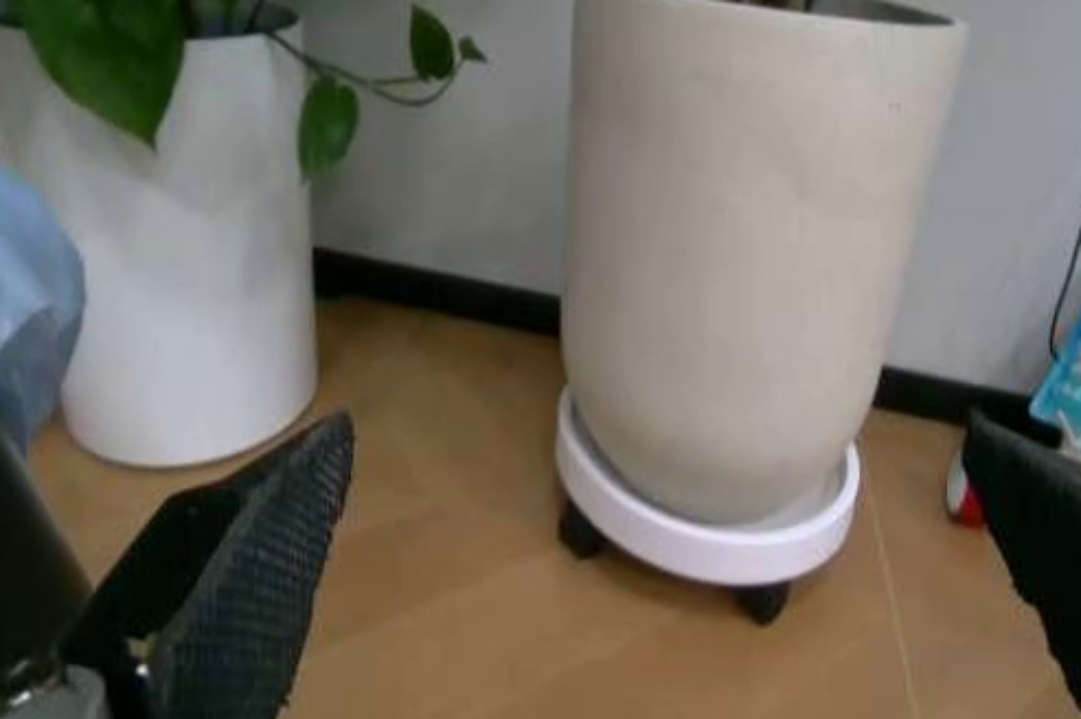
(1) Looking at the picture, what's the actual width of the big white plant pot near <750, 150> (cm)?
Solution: 35
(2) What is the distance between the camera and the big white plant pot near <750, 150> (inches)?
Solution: 25
